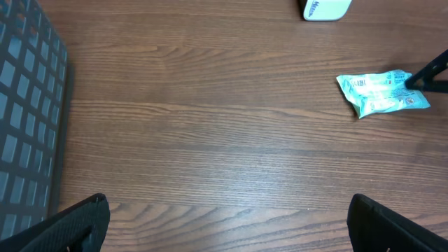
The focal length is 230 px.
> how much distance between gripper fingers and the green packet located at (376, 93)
Measured at the fingertips, my distance to the green packet located at (376, 93) is 41.2 centimetres.
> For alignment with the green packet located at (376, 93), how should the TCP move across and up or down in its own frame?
To center the green packet located at (376, 93) on the tool axis, the gripper moves 26.7 centimetres right and 5.0 centimetres down.
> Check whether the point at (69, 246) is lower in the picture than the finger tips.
Yes.
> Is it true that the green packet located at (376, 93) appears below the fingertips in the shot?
No.
